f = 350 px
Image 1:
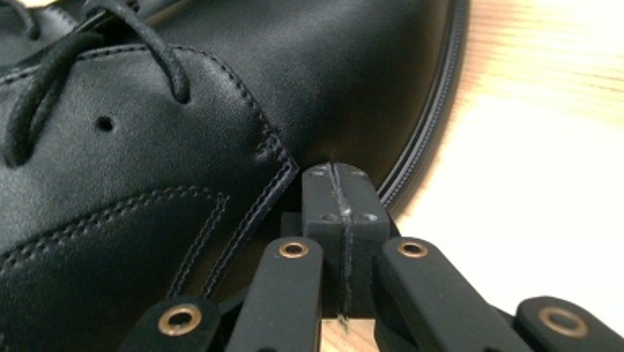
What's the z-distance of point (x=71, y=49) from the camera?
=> around 7.7 cm
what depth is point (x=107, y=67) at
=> around 7.9 cm
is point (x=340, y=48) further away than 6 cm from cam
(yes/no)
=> yes
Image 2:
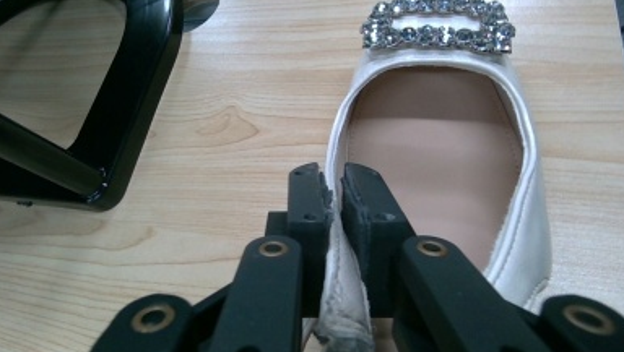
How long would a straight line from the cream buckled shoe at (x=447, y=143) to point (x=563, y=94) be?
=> around 5.6 cm
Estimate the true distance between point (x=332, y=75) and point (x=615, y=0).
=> around 13.9 cm
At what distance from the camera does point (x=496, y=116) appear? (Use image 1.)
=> around 13.0 cm
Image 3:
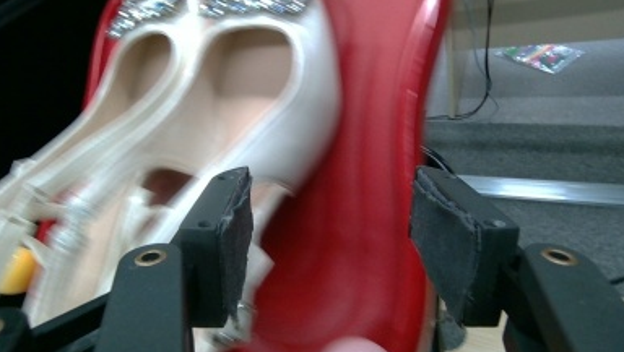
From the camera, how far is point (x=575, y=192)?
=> around 122.9 cm
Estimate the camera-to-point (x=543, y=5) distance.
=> around 122.0 cm
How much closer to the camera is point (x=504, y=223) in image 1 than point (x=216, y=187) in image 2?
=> 6.8 cm
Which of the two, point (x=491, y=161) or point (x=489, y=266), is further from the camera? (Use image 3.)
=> point (x=491, y=161)
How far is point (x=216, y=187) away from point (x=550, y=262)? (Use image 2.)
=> around 14.9 cm
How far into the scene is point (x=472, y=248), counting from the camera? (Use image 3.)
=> around 7.2 cm
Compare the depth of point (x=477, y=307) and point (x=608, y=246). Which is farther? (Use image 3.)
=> point (x=608, y=246)
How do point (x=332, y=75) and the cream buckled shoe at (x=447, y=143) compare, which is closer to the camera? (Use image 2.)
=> the cream buckled shoe at (x=447, y=143)
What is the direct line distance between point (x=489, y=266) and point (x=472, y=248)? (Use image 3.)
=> around 0.5 cm
